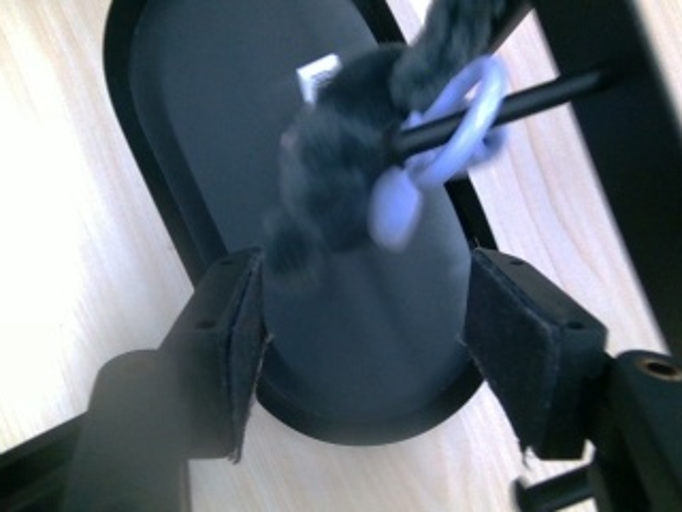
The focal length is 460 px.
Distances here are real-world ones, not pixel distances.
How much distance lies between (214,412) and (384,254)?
0.660ft

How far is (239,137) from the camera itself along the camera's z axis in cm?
26.5

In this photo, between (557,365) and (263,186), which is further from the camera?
(263,186)

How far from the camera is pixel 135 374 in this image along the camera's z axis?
65mm

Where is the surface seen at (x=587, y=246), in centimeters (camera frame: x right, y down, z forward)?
(14.4, -0.6, 27.5)

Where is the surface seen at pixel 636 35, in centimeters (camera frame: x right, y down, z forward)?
(5.0, -3.7, 7.9)

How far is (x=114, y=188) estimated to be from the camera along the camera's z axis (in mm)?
266

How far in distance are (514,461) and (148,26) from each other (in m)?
0.333

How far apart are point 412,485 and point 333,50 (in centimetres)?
26.0

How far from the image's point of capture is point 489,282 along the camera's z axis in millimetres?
93

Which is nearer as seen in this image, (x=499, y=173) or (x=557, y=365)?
(x=557, y=365)

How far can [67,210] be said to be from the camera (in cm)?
26.6

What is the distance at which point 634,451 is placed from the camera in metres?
0.059

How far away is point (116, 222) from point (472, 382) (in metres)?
0.223

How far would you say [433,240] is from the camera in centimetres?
26.7

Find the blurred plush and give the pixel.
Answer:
(337,150)

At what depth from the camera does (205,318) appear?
0.074 metres
